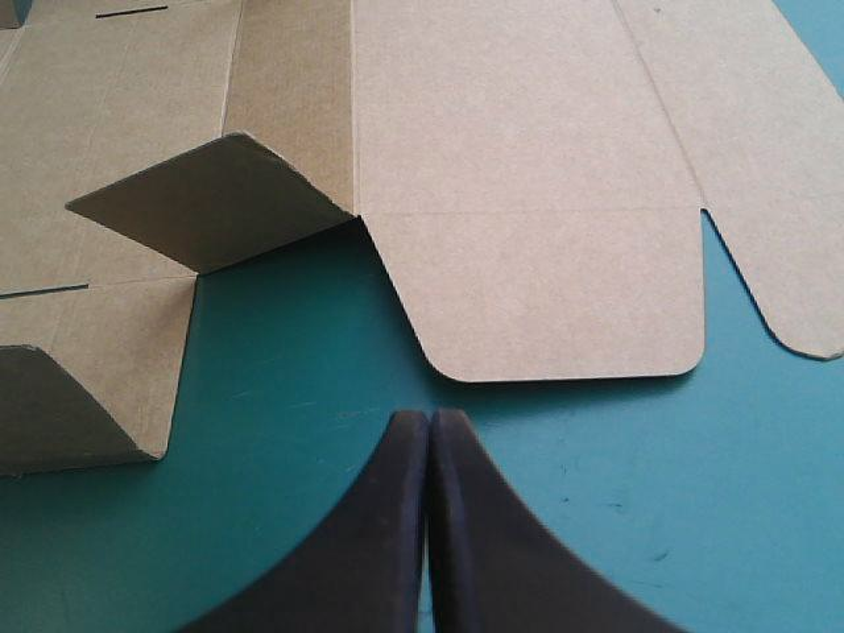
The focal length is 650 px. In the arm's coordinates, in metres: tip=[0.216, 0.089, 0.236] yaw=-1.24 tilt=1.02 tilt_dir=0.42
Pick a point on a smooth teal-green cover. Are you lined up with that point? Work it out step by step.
Smooth teal-green cover: pixel (695, 484)
Spot straight below the gripper: (473, 624)
Offset right in the picture ≈ 0.091 m
Offset up in the picture ≈ 0.050 m
Picture right, in the arm's axes = (cos(yaw), sin(yaw)) = (cos(-1.24), sin(-1.24)) = (0.325, -0.946)
Picture up, in the arm's axes = (-sin(yaw), cos(yaw)) = (0.946, 0.325)
Move = offset right × picture right + offset up × picture up = 0.091 × (0.325, -0.946) + 0.050 × (0.946, 0.325) = (0.077, -0.070) m
Goal = tip + move = (0.216, 0.089) + (0.077, -0.070) = (0.293, 0.019) m
Distance to move = √(0.077² + (-0.070)²) = 0.104 m
Lined up (within 0.02 m)? 0.104 ≥ 0.02, so no
